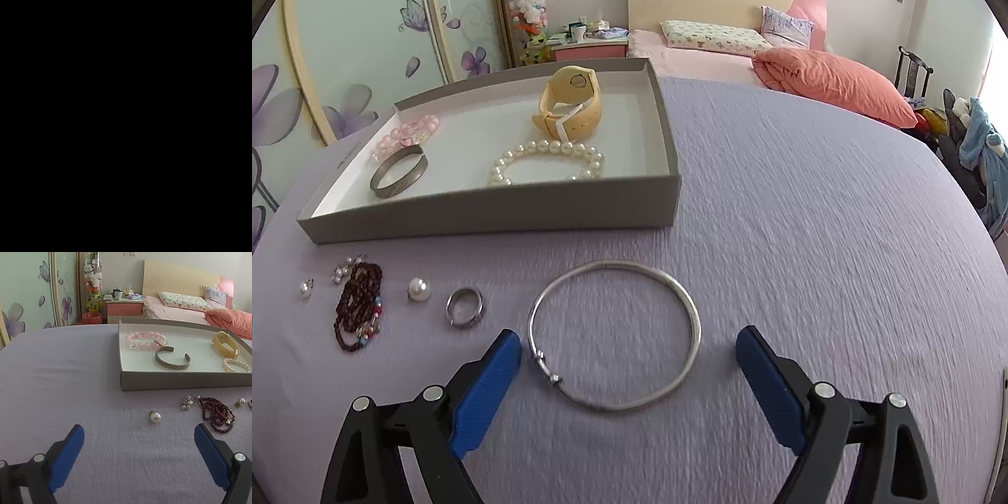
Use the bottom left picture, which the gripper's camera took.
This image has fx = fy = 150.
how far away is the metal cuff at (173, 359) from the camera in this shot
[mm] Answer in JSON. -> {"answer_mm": 278}
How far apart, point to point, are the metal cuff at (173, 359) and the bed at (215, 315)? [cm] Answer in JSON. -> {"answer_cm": 143.1}
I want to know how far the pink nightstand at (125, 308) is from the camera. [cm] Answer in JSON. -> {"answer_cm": 178.3}
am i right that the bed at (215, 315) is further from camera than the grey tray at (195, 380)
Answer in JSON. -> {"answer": true}
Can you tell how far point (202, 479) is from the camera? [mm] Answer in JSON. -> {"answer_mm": 120}
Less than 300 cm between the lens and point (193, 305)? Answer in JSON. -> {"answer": true}
